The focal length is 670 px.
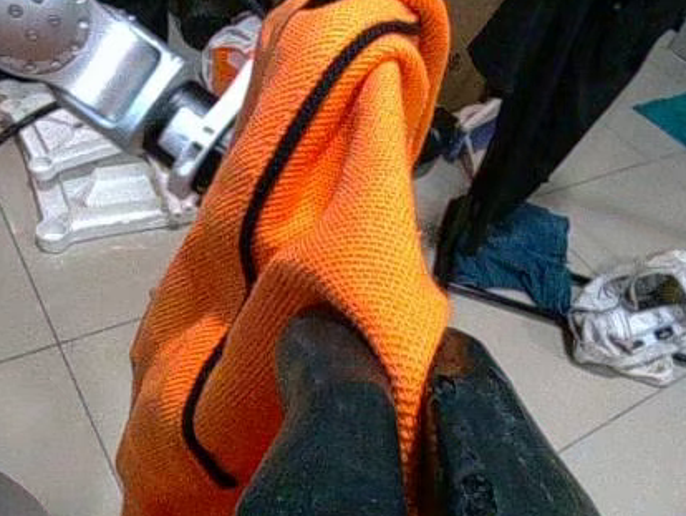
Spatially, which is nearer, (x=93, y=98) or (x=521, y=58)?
(x=93, y=98)

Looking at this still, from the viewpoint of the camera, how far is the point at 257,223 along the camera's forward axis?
0.416 feet

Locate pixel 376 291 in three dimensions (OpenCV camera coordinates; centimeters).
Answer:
(0.4, 0.4, 8.7)

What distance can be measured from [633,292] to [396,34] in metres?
1.28

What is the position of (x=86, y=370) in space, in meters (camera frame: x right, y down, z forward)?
(-0.419, 0.185, 1.081)

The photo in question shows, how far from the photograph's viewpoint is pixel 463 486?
0.06 metres

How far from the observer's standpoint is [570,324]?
1254 mm

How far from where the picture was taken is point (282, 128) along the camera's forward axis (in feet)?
0.40

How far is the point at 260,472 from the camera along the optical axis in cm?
6.4

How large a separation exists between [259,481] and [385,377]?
19 mm

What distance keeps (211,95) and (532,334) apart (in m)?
1.02

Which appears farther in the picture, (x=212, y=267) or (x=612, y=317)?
(x=612, y=317)

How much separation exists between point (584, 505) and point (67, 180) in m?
1.42

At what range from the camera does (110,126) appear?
0.36m

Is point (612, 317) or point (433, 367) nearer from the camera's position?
point (433, 367)

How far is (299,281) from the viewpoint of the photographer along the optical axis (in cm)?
9.5

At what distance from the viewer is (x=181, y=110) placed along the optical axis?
36.4 cm

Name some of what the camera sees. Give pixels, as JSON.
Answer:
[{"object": "orange cloth", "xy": [307, 218]}]
